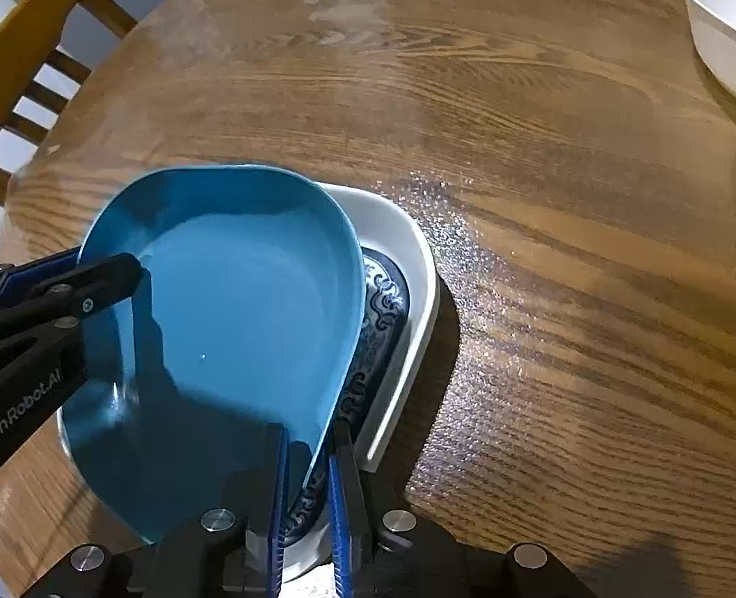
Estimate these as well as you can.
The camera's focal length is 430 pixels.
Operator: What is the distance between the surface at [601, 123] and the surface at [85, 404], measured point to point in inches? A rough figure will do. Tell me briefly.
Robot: It comes to 10 inches.
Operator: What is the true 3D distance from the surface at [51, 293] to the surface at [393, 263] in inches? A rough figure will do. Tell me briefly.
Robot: I'd say 4 inches.
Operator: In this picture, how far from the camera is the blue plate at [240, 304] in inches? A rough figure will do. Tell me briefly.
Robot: 5 inches.
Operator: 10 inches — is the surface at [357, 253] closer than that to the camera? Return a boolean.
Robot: True
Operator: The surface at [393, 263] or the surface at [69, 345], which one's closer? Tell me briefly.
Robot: The surface at [69, 345].
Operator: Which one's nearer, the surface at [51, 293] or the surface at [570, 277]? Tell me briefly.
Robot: The surface at [51, 293] is closer.
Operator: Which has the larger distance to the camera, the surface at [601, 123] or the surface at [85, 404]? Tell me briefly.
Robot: The surface at [601, 123] sits farther back.
